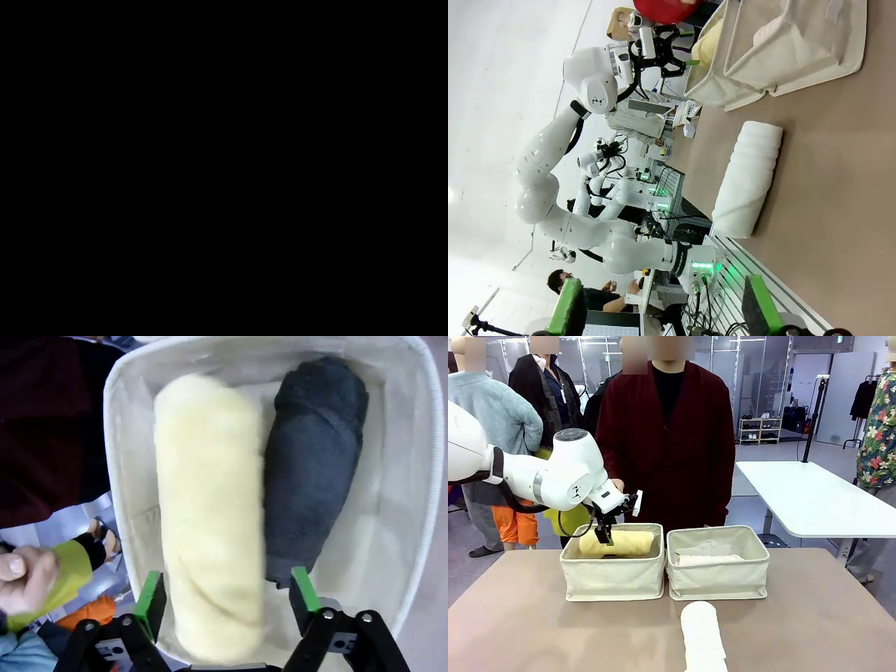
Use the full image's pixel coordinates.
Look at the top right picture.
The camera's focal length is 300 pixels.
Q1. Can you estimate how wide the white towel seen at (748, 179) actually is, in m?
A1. I'd put it at 0.085 m.

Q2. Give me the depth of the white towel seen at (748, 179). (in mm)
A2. The camera is 509 mm from the white towel seen at (748, 179).

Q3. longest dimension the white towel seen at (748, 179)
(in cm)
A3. I make the white towel seen at (748, 179) about 21.3 cm.

